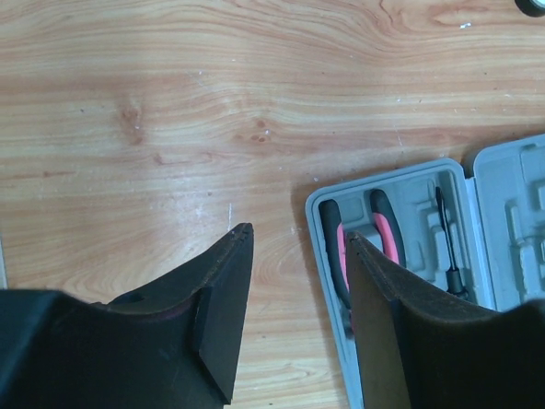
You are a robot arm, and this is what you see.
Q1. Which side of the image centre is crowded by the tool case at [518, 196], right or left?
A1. right

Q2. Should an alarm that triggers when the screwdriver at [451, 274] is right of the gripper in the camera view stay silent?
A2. no

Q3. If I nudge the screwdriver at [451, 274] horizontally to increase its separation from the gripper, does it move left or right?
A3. right

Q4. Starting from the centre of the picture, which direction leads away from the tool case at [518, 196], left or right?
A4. left

